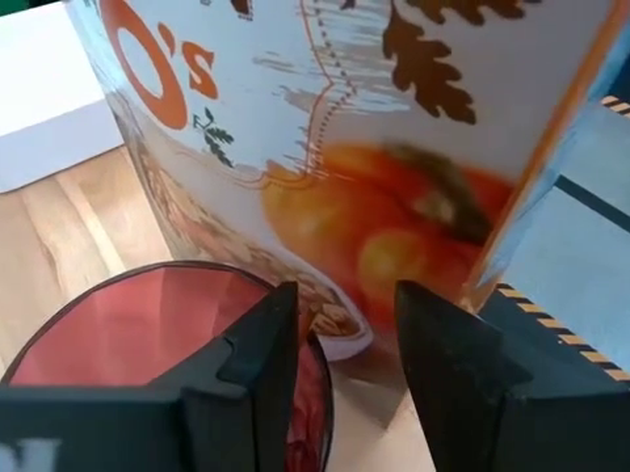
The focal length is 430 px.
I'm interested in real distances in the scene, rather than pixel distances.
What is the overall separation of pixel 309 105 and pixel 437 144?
0.026 metres

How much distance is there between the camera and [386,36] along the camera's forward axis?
0.201 ft

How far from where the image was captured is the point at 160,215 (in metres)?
0.248

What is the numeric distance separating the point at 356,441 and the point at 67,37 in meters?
0.440

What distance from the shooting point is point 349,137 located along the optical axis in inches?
3.21

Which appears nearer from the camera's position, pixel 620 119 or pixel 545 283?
pixel 545 283

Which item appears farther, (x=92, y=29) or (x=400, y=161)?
(x=92, y=29)

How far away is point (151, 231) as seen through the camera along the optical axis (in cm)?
34.0

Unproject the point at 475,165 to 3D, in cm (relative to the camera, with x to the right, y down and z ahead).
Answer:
(2.6, -1.2, 7.0)

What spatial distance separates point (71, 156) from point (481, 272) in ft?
1.279

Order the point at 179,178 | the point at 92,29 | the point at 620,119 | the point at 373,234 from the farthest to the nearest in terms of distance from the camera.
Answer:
the point at 620,119
the point at 179,178
the point at 92,29
the point at 373,234

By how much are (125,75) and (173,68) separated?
0.040 metres

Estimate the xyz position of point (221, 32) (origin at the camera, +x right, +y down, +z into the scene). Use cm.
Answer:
(-1.8, -3.9, 8.1)

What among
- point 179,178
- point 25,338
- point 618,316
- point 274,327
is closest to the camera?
point 274,327

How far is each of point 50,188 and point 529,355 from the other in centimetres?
40.7

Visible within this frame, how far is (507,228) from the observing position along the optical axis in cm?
8.2

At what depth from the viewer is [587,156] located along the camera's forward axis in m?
1.611

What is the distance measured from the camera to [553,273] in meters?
1.308

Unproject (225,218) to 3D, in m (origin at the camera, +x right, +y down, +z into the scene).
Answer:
(-0.032, -0.006, 0.150)

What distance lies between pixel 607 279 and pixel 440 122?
4.932 ft

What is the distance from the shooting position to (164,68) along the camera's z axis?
105 millimetres

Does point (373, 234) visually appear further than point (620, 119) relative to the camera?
No

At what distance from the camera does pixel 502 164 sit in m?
0.068
